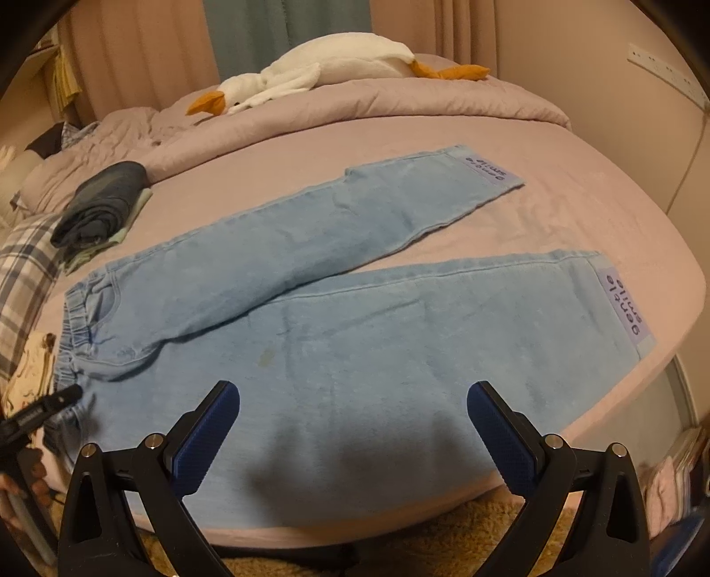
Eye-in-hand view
which one is more distant the spot at pixel (547, 123) or the whole pants at (355, 337)
(a) the spot at pixel (547, 123) (b) the whole pants at (355, 337)
Answer:
a
Which is farther from the spot the photo was taken from, the bed at (577, 213) or the spot at pixel (301, 100)?
(a) the bed at (577, 213) (b) the spot at pixel (301, 100)
Answer:
b
how far away is the plush goose at (329, 76) from the camera in this shot
(a) 914 millimetres (b) 567 millimetres (c) 351 millimetres
Answer:
b
Depth check: which is nearer the camera, the spot at pixel (199, 495) or the spot at pixel (190, 100)?
(a) the spot at pixel (190, 100) (b) the spot at pixel (199, 495)
Answer:
b
i need the depth for the spot at pixel (367, 310)
(a) 230 millimetres (b) 70 millimetres (c) 155 millimetres (d) 104 millimetres
Answer:
a
Please tell me whether the spot at pixel (298, 216) or the spot at pixel (222, 304) is farther from the camera.
(a) the spot at pixel (298, 216) (b) the spot at pixel (222, 304)
Answer:
a
